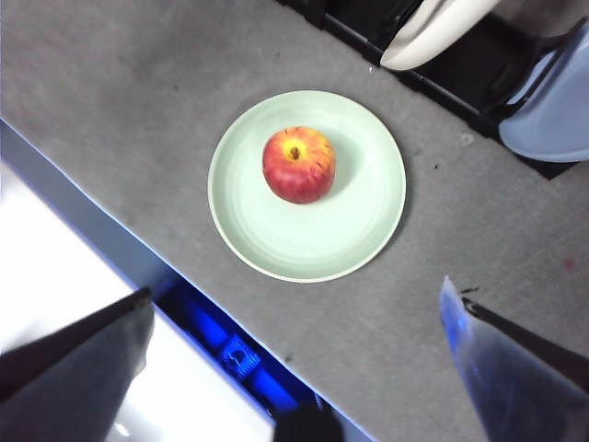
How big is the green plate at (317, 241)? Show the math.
Actual size ≈ 19.9 cm
Edges: (208, 186), (405, 186)
Apparent size = 405 − 208 = 197 px
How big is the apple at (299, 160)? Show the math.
Actual size ≈ 7.2 cm
Edges: (299, 126), (299, 203)
Apparent size = 203 − 126 = 77 px
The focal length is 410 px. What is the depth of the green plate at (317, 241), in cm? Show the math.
Depth = focal length × actual size ÷ apparent size = 410 × 19.9 ÷ 197 = 41.4 cm
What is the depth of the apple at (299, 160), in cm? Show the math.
Depth = focal length × actual size ÷ apparent size = 410 × 7.2 ÷ 77 = 38.3 cm
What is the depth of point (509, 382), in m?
0.098
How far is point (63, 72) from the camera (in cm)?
48.6
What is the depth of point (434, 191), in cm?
43.4
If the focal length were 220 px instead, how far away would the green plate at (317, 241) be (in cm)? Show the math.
Depth = focal length × actual size ÷ apparent size = 220 × 19.9 ÷ 197 = 22.2 cm
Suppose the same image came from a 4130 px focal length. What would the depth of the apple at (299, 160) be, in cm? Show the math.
Depth = focal length × actual size ÷ apparent size = 4130 × 7.2 ÷ 77 = 386.2 cm
